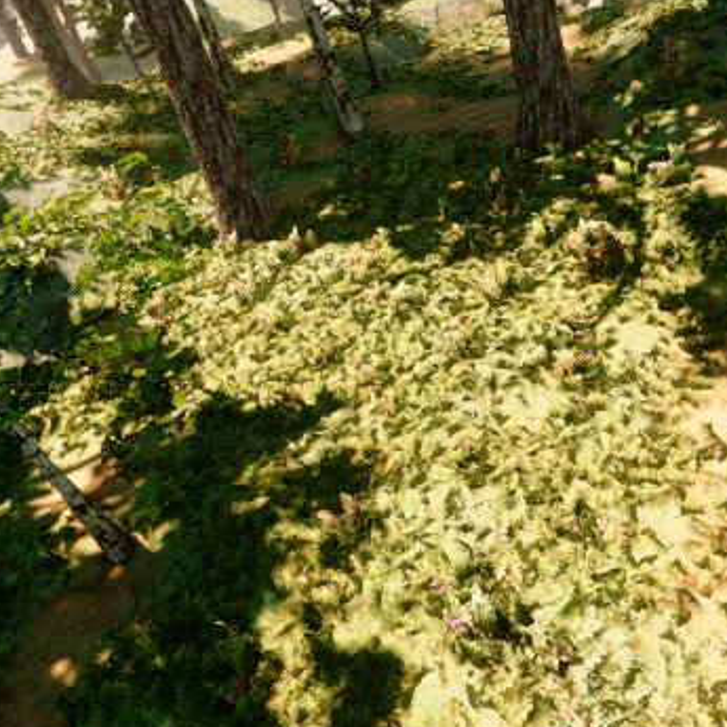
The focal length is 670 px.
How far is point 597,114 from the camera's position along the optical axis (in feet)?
43.9

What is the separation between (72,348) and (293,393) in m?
3.57

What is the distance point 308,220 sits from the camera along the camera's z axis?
45.1ft

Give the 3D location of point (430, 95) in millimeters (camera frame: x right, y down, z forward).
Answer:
(1912, -7634, 18278)

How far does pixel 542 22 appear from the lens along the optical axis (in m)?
11.4

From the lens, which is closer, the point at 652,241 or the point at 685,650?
the point at 685,650

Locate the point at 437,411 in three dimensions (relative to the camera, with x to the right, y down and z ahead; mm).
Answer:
(901, 539, 8334)

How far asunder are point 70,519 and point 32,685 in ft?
6.93

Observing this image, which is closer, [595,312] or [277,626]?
[277,626]

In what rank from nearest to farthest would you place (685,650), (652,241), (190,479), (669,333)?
(685,650)
(669,333)
(190,479)
(652,241)

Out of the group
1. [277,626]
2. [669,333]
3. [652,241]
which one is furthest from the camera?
[652,241]

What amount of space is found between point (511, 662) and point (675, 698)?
1.24 meters

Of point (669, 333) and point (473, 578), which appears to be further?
point (669, 333)

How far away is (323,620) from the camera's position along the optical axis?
685 centimetres

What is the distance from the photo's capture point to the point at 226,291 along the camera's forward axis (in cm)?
1223

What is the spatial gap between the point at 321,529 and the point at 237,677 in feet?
5.64

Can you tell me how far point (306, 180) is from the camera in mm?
15678

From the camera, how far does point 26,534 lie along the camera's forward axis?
28.9 ft

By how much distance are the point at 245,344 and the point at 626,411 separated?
5.98 metres

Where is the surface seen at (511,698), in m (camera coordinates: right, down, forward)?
(1.19, 2.64, 5.78)

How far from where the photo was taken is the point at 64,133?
19.2 m

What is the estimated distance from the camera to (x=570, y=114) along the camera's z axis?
40.6 ft

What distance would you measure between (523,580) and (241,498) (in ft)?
11.6
